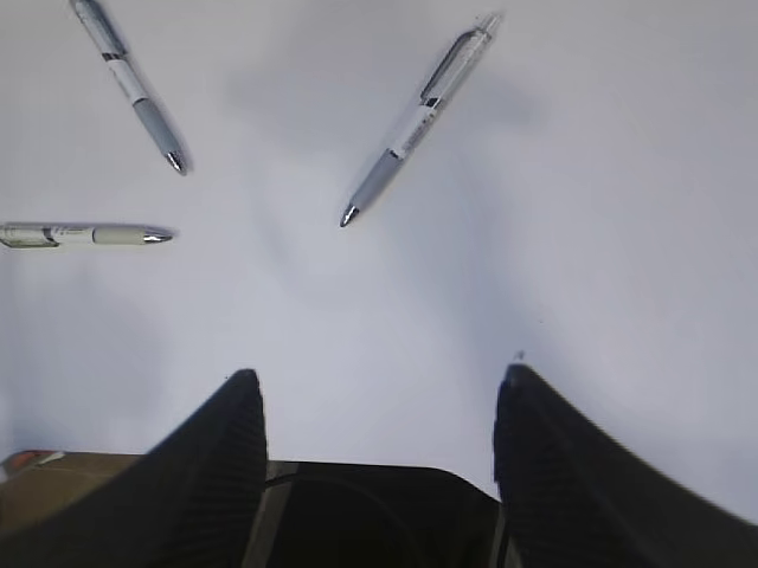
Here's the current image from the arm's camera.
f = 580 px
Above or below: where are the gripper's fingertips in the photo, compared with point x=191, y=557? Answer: above
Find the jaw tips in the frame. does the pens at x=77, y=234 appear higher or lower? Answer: higher
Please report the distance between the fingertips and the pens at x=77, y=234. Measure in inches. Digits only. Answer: 13.7
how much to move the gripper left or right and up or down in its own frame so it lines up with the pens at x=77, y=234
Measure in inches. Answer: left 7.8; down 2.9
